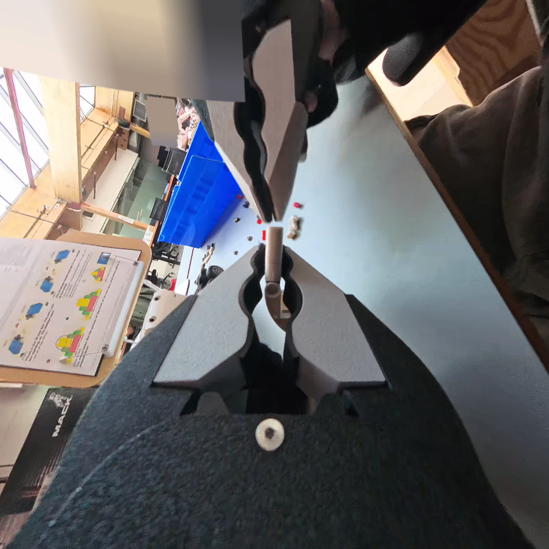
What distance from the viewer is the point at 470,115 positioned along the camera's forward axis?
0.811ft

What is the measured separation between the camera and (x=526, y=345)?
0.275 ft

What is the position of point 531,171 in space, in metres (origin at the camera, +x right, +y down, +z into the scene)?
(0.208, -0.083, 0.186)

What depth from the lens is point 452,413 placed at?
0.188ft

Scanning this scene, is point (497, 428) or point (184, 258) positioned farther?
point (184, 258)

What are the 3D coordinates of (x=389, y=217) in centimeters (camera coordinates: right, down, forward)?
(7.4, -3.7, 14.9)

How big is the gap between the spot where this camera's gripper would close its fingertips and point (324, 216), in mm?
79

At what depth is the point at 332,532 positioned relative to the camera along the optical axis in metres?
0.038

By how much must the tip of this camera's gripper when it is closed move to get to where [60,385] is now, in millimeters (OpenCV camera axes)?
(-421, 233, 300)

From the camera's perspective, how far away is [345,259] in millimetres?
170

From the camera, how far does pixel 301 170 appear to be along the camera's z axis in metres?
0.268

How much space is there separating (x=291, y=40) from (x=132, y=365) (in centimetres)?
16.6

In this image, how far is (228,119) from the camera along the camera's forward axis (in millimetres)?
144

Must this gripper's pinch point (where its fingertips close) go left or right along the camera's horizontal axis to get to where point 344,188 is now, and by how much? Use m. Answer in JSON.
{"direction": "right", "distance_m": 0.059}

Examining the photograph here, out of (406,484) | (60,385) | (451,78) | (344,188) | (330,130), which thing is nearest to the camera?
(406,484)

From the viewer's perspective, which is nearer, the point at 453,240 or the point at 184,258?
the point at 453,240

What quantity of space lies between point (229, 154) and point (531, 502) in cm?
20.0

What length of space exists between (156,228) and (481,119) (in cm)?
547.2

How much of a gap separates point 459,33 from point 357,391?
2.843 ft

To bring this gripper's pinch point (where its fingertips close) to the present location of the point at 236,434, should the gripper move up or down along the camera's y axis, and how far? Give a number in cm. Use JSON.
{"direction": "down", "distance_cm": 4.9}

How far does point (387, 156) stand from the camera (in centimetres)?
16.5

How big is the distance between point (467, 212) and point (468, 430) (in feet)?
0.721

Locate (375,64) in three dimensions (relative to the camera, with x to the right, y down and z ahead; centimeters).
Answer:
(39.6, -82.4, 90.4)

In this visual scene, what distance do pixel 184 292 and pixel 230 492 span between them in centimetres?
62.7

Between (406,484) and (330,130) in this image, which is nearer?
(406,484)

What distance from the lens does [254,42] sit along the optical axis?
140 millimetres

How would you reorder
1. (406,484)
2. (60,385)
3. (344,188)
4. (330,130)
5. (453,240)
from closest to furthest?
(406,484)
(453,240)
(344,188)
(330,130)
(60,385)
